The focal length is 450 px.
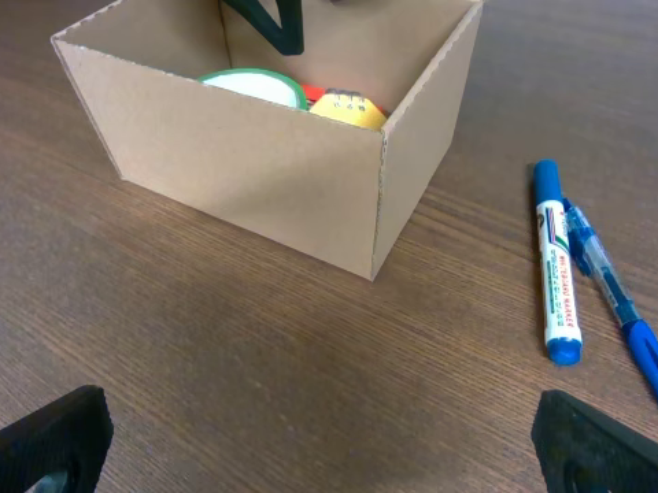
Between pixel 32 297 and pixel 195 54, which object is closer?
pixel 32 297

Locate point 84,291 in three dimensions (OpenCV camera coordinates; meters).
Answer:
(-0.141, 0.026, 0.253)

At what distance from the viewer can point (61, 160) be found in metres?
0.327

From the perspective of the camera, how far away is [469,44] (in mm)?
253

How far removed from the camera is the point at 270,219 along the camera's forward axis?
0.255 metres

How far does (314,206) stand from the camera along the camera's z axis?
0.224 meters

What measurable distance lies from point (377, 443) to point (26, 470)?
0.513ft

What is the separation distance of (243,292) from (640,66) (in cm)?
39.0

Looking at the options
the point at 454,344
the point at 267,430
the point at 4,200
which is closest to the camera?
the point at 267,430

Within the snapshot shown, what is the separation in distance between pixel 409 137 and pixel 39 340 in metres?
0.219

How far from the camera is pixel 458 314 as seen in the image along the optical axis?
239 millimetres

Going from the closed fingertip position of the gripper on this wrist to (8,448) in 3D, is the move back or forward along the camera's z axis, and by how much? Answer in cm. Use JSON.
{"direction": "back", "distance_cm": 2.9}

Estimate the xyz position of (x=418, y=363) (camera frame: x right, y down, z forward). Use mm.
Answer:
(45, 58, 222)

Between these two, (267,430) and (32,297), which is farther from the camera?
(32,297)

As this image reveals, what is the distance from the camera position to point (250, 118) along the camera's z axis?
0.651ft

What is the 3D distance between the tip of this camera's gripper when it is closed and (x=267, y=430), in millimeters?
122

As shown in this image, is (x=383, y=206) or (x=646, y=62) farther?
(x=646, y=62)

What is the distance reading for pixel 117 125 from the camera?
26.0 centimetres

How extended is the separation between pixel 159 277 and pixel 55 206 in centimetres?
10.5

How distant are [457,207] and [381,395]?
0.134 metres

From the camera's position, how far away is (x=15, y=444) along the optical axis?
6.7cm

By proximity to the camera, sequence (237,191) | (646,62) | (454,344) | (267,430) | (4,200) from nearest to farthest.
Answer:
(267,430) → (454,344) → (237,191) → (4,200) → (646,62)

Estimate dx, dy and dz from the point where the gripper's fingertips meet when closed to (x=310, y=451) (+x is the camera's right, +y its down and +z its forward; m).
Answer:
(-0.007, 0.057, 0.103)

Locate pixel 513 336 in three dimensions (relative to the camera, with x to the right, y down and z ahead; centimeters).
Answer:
(9.5, 4.6, 23.0)

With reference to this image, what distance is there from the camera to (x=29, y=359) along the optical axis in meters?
0.228

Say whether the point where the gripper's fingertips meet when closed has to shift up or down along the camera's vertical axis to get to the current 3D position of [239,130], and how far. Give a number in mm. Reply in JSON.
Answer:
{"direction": "up", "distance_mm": 89}

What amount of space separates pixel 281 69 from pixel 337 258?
0.575ft
